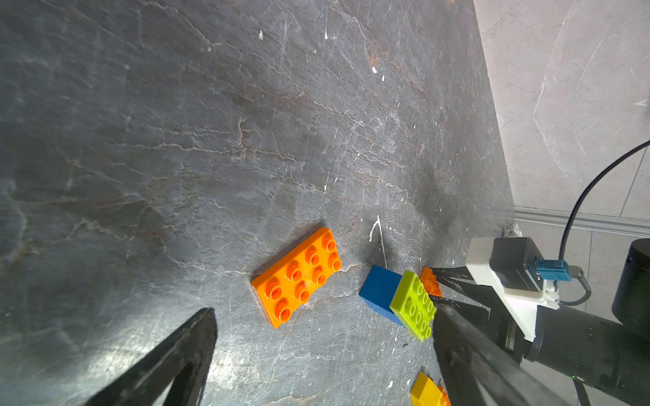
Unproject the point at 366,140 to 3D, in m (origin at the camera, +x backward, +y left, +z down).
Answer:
(-0.200, -0.038, -0.044)

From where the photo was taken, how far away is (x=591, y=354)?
195 mm

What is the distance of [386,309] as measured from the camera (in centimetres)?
19.5

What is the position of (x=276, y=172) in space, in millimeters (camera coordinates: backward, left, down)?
(-144, 30, -13)

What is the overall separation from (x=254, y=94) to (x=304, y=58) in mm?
46

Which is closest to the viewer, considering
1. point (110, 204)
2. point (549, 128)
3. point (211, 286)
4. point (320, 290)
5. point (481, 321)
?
point (110, 204)

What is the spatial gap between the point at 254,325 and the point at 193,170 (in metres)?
0.095

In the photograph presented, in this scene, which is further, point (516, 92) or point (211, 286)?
point (516, 92)

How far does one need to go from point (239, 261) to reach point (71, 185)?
0.077m

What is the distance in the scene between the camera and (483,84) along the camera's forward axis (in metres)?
0.416

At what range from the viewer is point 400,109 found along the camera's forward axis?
234 millimetres

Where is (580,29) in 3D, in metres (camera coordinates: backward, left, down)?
(-0.354, -0.403, -0.240)

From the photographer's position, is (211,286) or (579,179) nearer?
(211,286)

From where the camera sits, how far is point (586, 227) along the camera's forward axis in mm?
696

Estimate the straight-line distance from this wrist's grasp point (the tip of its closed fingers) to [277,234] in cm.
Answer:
6.6

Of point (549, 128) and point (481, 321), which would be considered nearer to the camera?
point (481, 321)

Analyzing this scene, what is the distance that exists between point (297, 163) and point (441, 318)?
0.367ft

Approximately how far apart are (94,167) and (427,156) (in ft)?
0.968

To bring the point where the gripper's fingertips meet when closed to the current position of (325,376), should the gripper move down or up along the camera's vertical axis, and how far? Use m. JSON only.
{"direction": "down", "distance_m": 0.092}

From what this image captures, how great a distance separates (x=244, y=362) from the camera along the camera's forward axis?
0.139 m

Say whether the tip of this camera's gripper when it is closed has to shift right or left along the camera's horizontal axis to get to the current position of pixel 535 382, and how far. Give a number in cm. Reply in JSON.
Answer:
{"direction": "right", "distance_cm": 5.4}

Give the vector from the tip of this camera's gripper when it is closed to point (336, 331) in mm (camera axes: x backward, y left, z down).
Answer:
(-98, -10, 59)

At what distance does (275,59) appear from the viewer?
137 millimetres

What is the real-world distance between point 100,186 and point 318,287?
0.129 m

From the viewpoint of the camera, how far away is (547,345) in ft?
0.701

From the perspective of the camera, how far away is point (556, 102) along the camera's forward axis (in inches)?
17.88

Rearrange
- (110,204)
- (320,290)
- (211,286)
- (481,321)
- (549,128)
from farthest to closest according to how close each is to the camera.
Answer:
(549,128)
(481,321)
(320,290)
(211,286)
(110,204)
